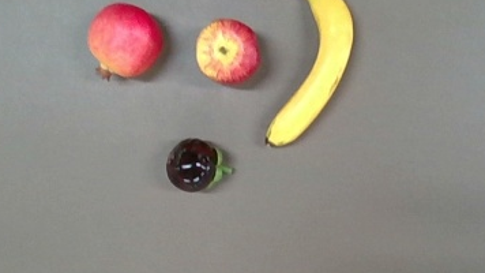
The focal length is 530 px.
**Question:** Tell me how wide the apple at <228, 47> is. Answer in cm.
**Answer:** 6.7 centimetres

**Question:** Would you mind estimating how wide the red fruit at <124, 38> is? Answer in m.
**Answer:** 0.078 metres

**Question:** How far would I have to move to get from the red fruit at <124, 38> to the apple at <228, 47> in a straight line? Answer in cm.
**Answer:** 11.1 centimetres

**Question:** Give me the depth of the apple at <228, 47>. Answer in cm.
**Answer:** 55.8 centimetres

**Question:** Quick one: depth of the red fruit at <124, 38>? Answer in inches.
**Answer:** 22.1 inches

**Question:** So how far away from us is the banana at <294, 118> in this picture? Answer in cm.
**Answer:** 59.5 centimetres

